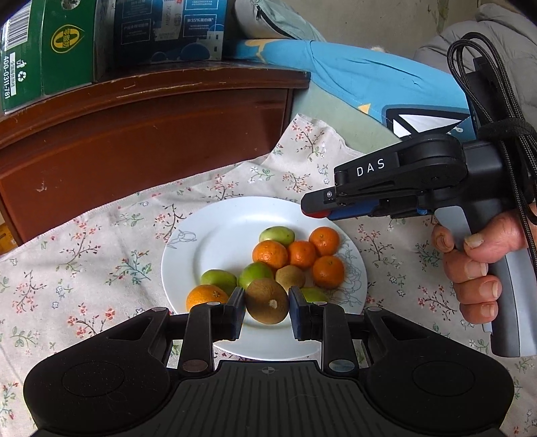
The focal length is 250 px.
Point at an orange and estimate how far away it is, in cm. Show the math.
Position in the image: (329, 269)
Edge pixels: (328, 255), (328, 289)
Apparent span = 289 - 255 = 34 px
Physical span ≈ 3.2 cm
Depth = focal length × physical span / apparent span = 250 × 3.2 / 34 = 23.5 cm
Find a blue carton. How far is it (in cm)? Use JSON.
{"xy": [151, 31], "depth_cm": 33.0}
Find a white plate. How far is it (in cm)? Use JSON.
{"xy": [221, 235], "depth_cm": 27.2}
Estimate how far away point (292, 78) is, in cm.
32.3
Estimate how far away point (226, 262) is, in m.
0.246
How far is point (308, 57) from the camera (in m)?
0.326
